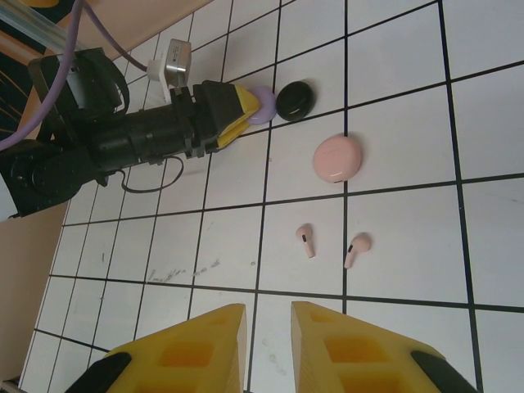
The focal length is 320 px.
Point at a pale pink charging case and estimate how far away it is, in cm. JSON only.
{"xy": [337, 157], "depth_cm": 32.2}
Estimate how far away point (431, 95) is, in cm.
30.6
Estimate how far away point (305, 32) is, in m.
0.43
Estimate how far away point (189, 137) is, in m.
0.34
